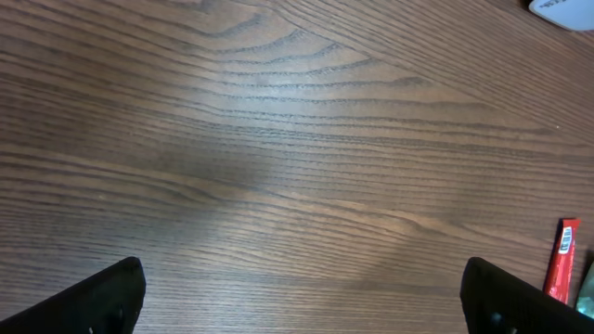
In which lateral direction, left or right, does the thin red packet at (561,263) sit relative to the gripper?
Right.
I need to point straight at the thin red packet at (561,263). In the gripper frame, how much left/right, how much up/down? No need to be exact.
0.33 metres right, then 0.20 metres down.
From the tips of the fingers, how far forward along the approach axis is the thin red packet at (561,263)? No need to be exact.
0.21 metres.
